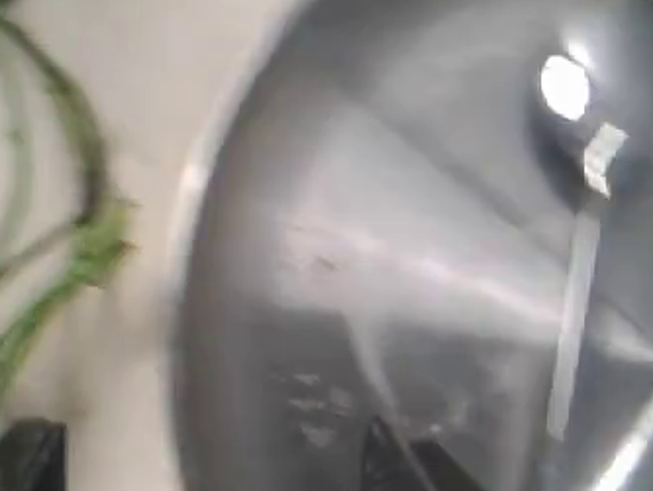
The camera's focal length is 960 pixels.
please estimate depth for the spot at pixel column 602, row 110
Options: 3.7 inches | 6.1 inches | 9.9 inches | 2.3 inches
9.9 inches
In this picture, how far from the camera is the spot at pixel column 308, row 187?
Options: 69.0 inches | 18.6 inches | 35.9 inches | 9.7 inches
9.7 inches
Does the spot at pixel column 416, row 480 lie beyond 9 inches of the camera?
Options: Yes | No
No
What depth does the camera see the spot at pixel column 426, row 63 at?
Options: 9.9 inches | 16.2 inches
9.9 inches
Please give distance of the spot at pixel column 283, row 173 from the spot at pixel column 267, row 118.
0.6 inches
